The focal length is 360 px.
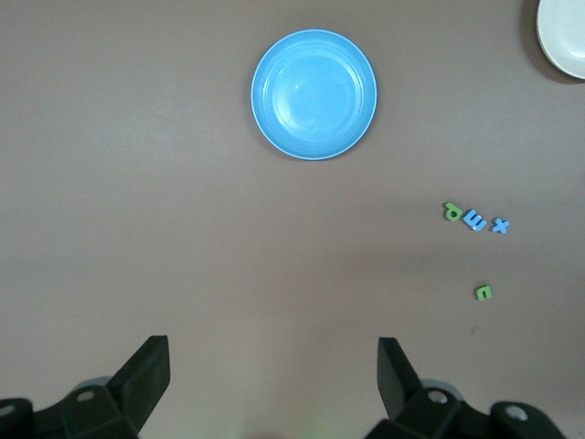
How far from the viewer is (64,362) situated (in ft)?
2.194

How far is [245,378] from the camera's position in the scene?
2.200 ft

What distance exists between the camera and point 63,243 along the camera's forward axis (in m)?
0.630

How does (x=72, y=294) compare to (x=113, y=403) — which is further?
(x=72, y=294)

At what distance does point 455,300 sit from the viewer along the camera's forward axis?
2.099 ft

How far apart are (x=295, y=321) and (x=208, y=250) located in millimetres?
204

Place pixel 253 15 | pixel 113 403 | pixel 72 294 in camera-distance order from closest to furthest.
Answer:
pixel 113 403
pixel 253 15
pixel 72 294

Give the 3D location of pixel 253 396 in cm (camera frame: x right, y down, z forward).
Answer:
(-8.0, 33.2, 67.7)

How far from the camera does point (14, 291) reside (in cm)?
64.6

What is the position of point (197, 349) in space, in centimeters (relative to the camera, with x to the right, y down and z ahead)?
(-18.3, 23.7, 66.2)

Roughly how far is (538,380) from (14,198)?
1014 millimetres

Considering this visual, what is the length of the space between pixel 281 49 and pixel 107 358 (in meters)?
0.636

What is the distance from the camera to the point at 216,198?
0.614 meters

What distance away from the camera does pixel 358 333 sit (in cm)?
65.3

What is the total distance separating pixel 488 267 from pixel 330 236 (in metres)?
0.289

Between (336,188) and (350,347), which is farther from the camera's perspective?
(350,347)

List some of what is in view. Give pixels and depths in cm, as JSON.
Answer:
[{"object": "blue plate", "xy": [314, 94], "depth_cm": 57.9}, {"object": "cream-beige plate", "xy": [561, 37], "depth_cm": 55.4}]

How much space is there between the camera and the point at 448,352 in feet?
2.155
